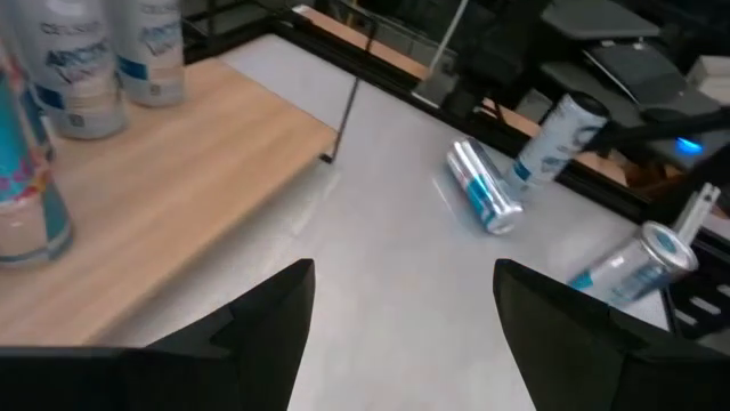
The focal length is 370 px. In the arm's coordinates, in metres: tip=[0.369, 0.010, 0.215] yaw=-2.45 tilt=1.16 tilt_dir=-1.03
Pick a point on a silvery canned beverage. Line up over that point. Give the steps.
Silvery canned beverage: pixel (653, 258)
Going straight down, the gripper lands: below the picture
Gap right in the picture ≈ 0.286 m
Gap up in the picture ≈ 0.138 m
Picture right, in the arm's axes = (cos(yaw), sin(yaw)) = (cos(-2.45), sin(-2.45)) = (-0.770, -0.638)
Picture up, in the arm's axes = (-sin(yaw), cos(yaw)) = (0.638, -0.770)
Move = gap right * picture right + gap up * picture up = 0.286 * (-0.770, -0.638) + 0.138 * (0.638, -0.770) = (-0.132, -0.289) m
Target = tip + move = (0.369, 0.010) + (-0.132, -0.289) = (0.237, -0.279) m
Distance to move = sqrt((-0.132)^2 + (-0.289)^2) = 0.318 m
Lined up before moving (within 0.02 m)? 0.318 >= 0.02, so no
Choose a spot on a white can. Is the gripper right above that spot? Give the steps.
White can: pixel (62, 29)
Going straight down, the gripper lands: below the picture
Gap right in the picture ≈ -0.206 m
Gap up in the picture ≈ 0.193 m
Picture right, in the arm's axes = (cos(yaw), sin(yaw)) = (cos(-2.45), sin(-2.45)) = (-0.770, -0.638)
Picture up, in the arm's axes = (-sin(yaw), cos(yaw)) = (0.638, -0.770)
Move = gap right * picture right + gap up * picture up = -0.206 * (-0.770, -0.638) + 0.193 * (0.638, -0.770) = (0.282, -0.017) m
Target = tip + move = (0.369, 0.010) + (0.282, -0.017) = (0.651, -0.007) m
Distance to move = sqrt(0.282^2 + (-0.017)^2) = 0.283 m
Lined up (within 0.02 m)? 0.283 >= 0.02, so no
